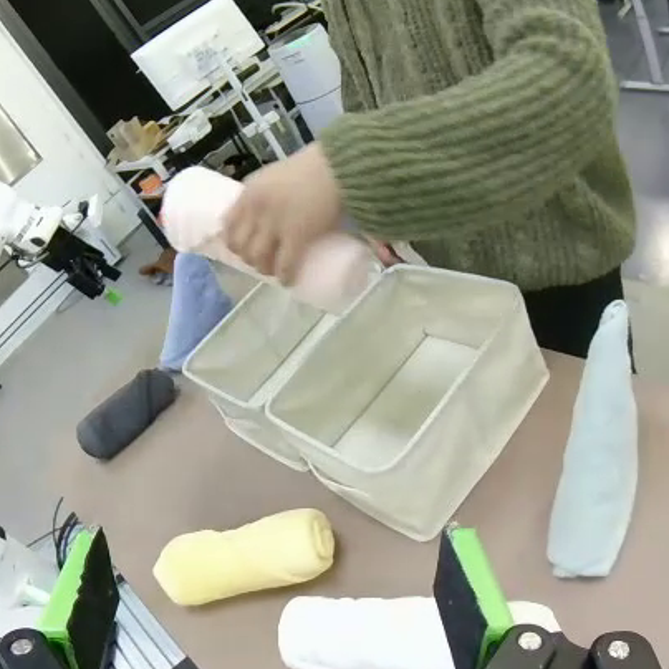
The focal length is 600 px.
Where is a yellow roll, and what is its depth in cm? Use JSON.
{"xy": [285, 548], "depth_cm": 66.6}
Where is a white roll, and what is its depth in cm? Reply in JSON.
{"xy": [388, 640], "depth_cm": 52.3}
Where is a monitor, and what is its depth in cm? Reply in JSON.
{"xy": [219, 25], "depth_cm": 322.4}
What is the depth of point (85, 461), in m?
1.144
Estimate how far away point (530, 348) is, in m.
0.666
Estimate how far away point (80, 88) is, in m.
4.118
